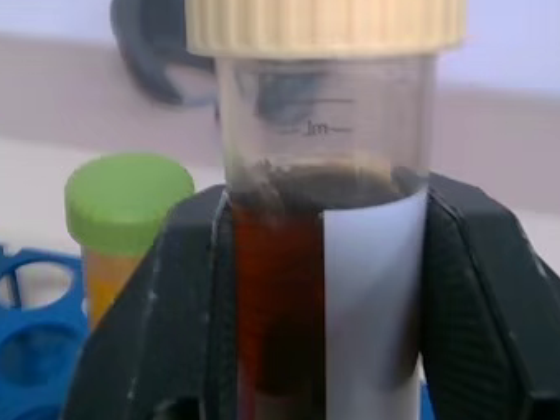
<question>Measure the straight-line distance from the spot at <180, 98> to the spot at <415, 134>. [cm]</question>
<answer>Close to 43.9 cm.</answer>
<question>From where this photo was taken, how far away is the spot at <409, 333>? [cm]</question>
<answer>About 8.4 cm from the camera.</answer>
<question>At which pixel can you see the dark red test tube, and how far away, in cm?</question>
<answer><325, 264>, 7.6 cm</answer>
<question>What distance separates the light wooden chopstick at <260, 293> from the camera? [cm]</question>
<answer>I can't tell, because I don't see any light wooden chopstick.</answer>
